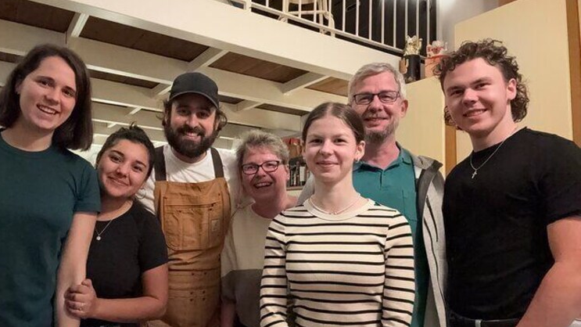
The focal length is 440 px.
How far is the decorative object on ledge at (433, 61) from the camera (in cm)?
300.4
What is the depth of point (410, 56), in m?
3.20
